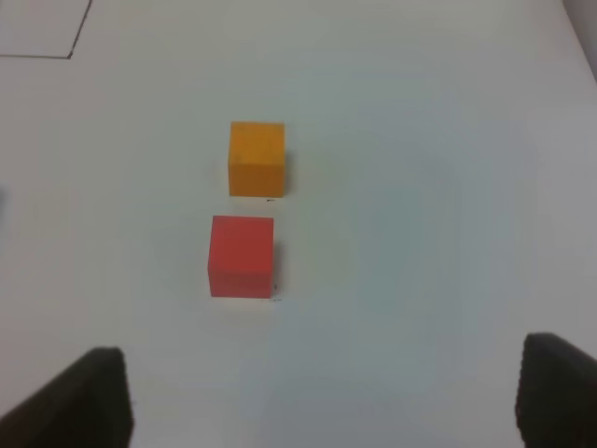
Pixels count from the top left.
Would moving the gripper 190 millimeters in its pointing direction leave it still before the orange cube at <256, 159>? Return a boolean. true
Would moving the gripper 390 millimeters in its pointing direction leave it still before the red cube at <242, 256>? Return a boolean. false
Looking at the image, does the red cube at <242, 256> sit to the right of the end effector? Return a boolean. false
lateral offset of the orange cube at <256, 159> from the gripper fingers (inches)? 1.0 inches left
